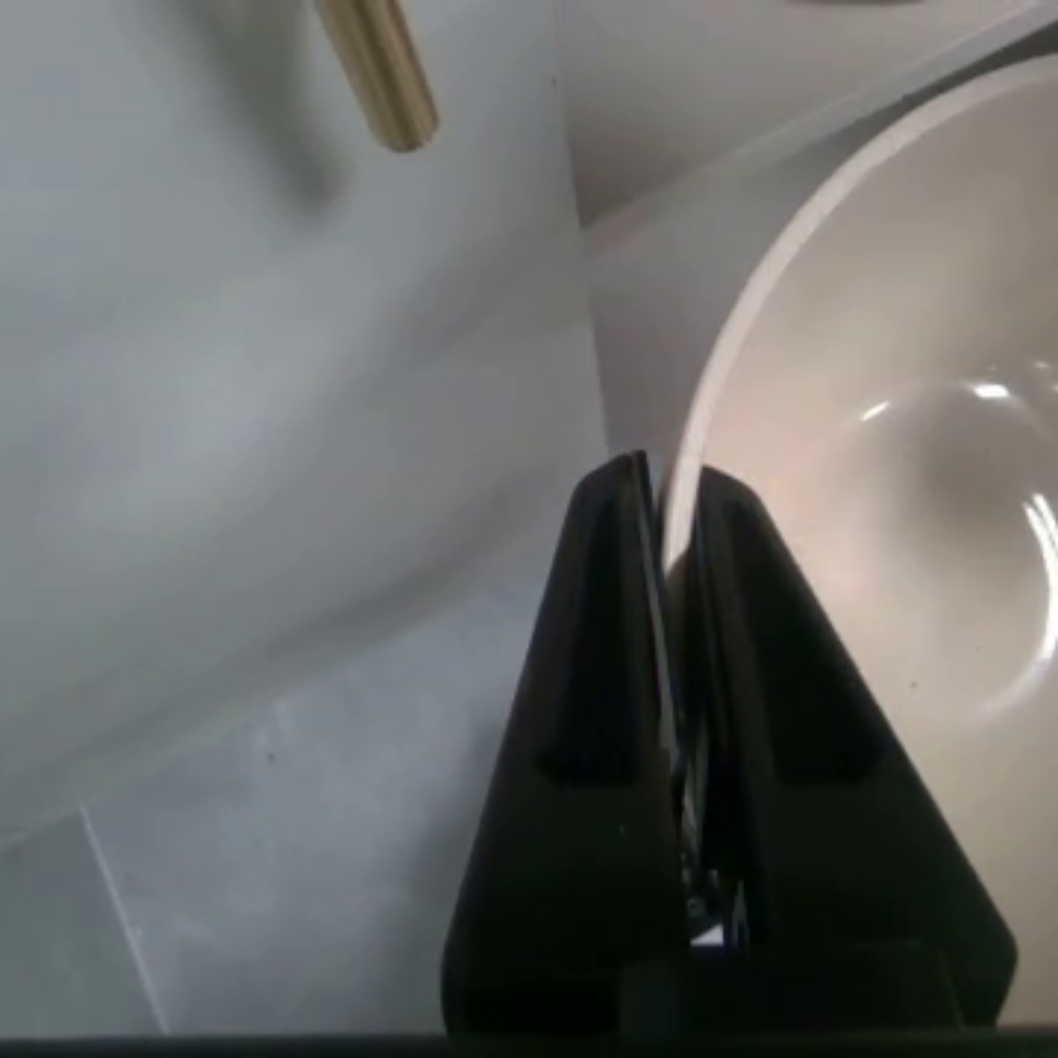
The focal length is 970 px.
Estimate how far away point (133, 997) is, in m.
0.63
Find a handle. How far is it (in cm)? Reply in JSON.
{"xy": [383, 54], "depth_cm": 14.6}
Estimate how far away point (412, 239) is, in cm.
24.0
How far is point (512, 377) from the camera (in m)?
0.34
